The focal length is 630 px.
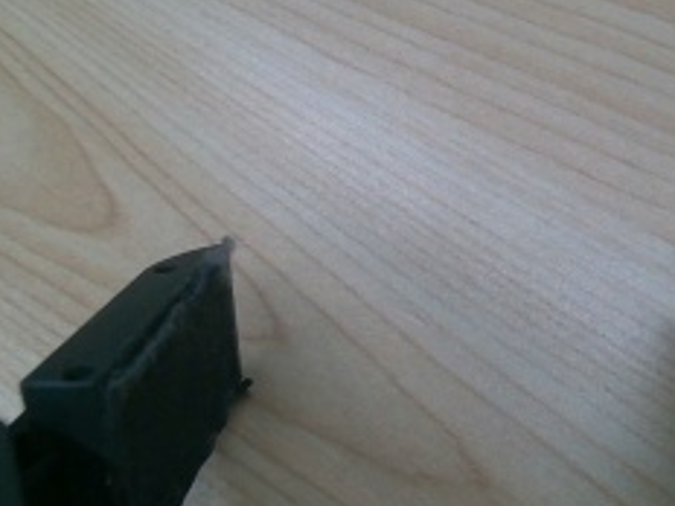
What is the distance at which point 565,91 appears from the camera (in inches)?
5.09

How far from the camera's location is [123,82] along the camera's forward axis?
0.141m

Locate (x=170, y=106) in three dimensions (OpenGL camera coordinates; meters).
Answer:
(-0.034, 0.031, -0.137)

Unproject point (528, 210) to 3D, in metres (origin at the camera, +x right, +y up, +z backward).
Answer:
(0.037, 0.008, -0.119)

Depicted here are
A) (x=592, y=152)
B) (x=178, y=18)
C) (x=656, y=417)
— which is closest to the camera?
(x=656, y=417)

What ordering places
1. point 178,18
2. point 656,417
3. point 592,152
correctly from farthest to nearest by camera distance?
point 178,18
point 592,152
point 656,417

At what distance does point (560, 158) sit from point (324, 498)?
0.253ft

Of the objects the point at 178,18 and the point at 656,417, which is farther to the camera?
the point at 178,18

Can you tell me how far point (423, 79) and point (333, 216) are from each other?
0.124ft

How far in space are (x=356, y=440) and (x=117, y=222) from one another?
0.197ft

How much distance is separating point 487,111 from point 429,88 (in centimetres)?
1.4

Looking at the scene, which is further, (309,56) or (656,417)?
(309,56)

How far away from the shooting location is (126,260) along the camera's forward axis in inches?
4.78

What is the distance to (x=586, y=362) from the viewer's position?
10.6cm

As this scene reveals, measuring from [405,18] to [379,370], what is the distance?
8.2 cm

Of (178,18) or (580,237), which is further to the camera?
(178,18)

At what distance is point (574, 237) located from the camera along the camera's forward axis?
0.379 feet

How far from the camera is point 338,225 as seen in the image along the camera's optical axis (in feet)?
0.397

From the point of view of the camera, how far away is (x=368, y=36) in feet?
0.464

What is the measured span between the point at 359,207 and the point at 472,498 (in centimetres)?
5.6

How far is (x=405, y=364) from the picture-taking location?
4.27 inches

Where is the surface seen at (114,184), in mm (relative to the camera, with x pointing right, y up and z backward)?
(-42, 13, -128)

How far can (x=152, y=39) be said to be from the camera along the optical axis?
0.147 m
